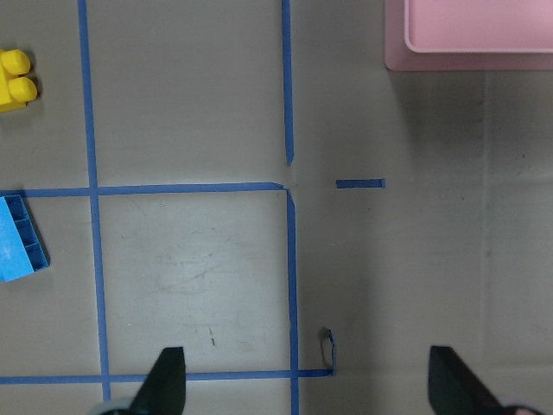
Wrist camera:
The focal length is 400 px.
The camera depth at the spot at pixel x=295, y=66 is 0.478 metres.
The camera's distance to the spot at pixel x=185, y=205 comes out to 0.492 metres.
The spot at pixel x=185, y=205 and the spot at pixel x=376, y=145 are 0.244 metres apart.
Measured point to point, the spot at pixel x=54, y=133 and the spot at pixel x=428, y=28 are 0.463 metres apart.
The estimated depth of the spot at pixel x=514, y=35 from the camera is 0.473 metres.
